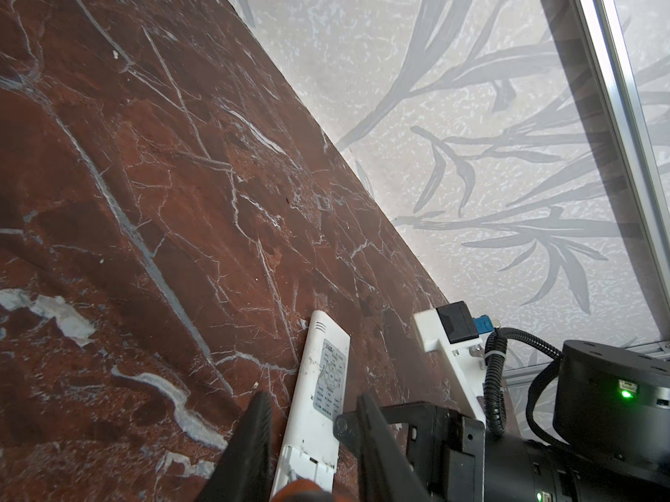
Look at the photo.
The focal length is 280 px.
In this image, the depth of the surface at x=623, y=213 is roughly 57.8 centimeters.
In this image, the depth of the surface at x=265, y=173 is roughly 33.2 centimeters.
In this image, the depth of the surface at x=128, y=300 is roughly 16.8 centimeters.
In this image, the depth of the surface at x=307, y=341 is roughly 26.1 centimeters.
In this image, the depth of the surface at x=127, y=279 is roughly 17.2 centimeters.
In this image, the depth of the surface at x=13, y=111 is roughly 15.8 centimeters.
